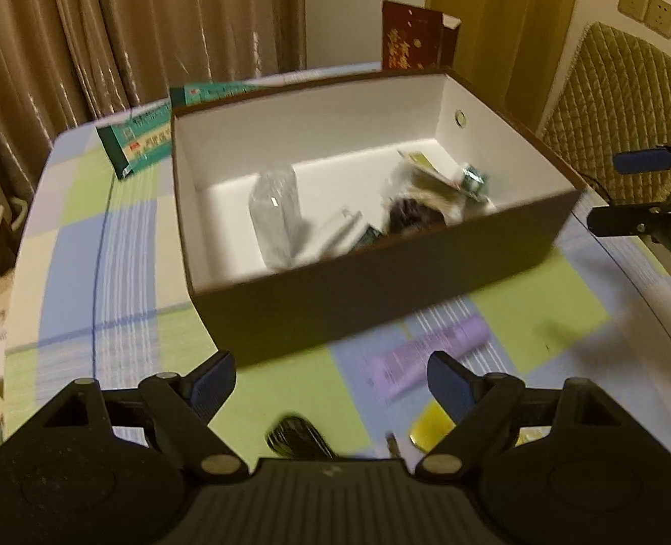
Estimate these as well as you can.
Of the worktop at (136, 267) and the box at (390, 277), the one farther from the camera is the worktop.
Of the surface at (66, 89) and the surface at (304, 201), the one farther from the camera is the surface at (66, 89).
Of the surface at (139, 62) and the surface at (339, 226), the one farther from the camera is the surface at (139, 62).
Of the surface at (64, 123) and the surface at (109, 240), the one farther from the camera is the surface at (64, 123).
Measured from the camera, the surface at (310, 354) is thirty centimetres away.
The straight-line distance between the worktop at (136, 267) and the box at (390, 277) is twenty-six centimetres.
The straight-line distance between the surface at (304, 201) and the surface at (66, 89) is one hundred thirty-one centimetres.
